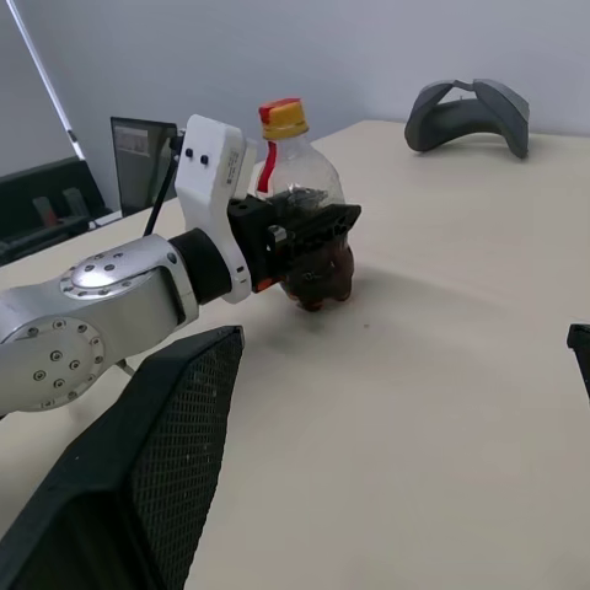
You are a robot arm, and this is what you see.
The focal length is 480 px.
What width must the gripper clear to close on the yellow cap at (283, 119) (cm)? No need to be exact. That'd be about 3 cm.
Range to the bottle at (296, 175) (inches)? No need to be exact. Looks like 13 in.
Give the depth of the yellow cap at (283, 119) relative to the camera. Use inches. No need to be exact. 13 in or so.
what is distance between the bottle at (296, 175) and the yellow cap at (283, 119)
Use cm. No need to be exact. About 4 cm, straight-line.
